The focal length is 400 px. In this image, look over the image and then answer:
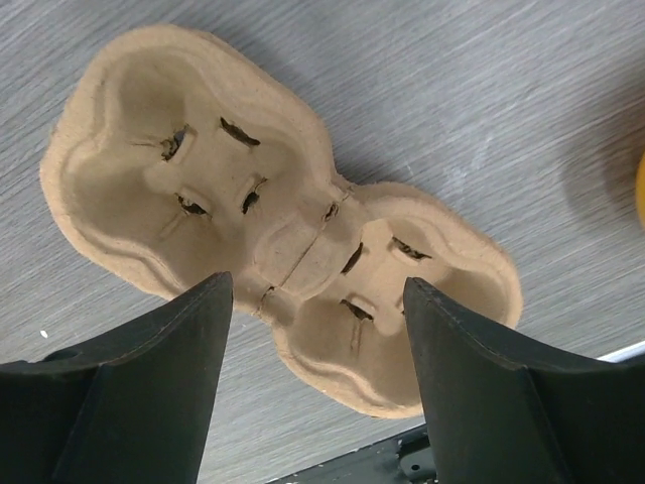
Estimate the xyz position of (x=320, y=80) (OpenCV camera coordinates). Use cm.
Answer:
(-0.2, -8.3, 20.3)

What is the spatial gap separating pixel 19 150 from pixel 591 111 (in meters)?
0.312

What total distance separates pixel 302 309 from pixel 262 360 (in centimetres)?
8.9

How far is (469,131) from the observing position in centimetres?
21.2

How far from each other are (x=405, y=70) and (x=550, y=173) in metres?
0.101

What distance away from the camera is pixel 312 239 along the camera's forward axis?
17.2 centimetres

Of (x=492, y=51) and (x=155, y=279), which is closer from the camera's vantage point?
(x=155, y=279)

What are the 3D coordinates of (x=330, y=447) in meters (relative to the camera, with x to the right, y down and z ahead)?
(0.005, 0.155, 0.296)

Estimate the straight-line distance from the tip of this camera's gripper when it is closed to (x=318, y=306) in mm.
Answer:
67

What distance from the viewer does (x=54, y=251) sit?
0.240 m

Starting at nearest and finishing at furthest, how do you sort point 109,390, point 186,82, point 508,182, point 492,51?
point 109,390 → point 186,82 → point 492,51 → point 508,182

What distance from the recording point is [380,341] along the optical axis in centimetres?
22.3

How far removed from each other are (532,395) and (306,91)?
7.15 inches

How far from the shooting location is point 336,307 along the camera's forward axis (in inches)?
8.71

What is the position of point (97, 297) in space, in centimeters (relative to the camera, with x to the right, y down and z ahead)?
(-14.5, 3.6, 25.1)

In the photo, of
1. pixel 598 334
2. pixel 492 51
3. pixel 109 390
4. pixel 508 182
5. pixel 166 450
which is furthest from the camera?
pixel 598 334

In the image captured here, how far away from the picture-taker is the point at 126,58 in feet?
0.482

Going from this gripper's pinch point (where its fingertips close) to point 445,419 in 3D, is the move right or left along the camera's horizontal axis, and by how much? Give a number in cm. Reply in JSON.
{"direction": "right", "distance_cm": 3.4}

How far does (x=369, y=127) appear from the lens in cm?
21.1

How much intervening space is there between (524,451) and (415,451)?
25.6 centimetres

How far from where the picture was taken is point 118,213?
180mm

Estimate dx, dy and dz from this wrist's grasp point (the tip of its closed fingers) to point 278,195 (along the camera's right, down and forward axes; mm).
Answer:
(-18, -40, 34)

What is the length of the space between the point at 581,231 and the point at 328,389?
174mm

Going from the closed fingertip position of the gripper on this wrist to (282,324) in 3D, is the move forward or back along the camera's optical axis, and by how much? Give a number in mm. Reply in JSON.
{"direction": "forward", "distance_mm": 35}

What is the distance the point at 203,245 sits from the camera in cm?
19.7

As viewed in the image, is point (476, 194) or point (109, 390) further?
point (476, 194)

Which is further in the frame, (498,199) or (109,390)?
(498,199)
